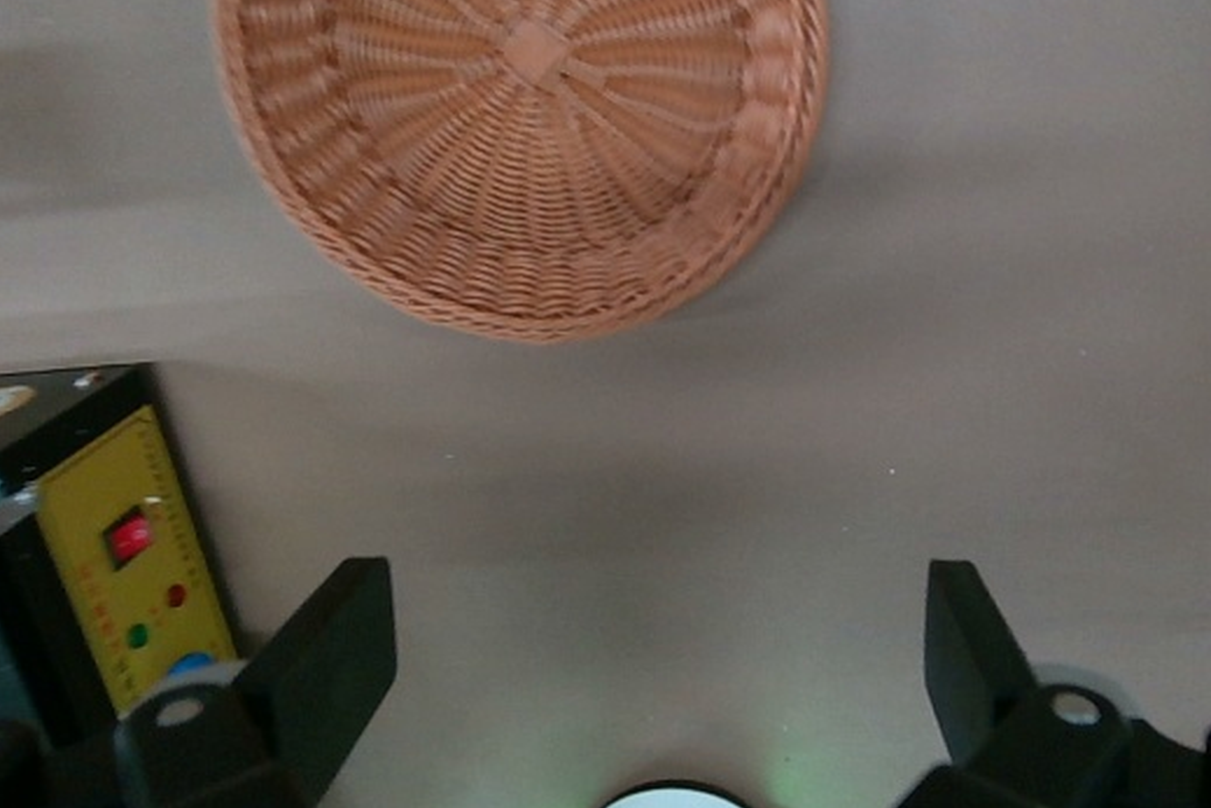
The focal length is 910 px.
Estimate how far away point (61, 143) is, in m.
0.510
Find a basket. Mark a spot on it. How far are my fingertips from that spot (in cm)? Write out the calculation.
Where the fingertips would meet: at (667, 573), depth ≈ 16.3 cm
Basket: at (523, 1), depth ≈ 46.0 cm
Ahead = object depth - fingertip depth = 46.0 - 16.3 = 29.7 cm
Right of the fingertips ≈ -9.5 cm
Down from the fingertips ≈ -19.6 cm
Straight-line distance = sqrt(ahead^2 + right^2 + down^2) = sqrt(29.7^2 + (-9.5)^2 + (-19.6)^2) = 36.8 cm
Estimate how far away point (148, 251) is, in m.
0.529
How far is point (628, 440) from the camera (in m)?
0.556
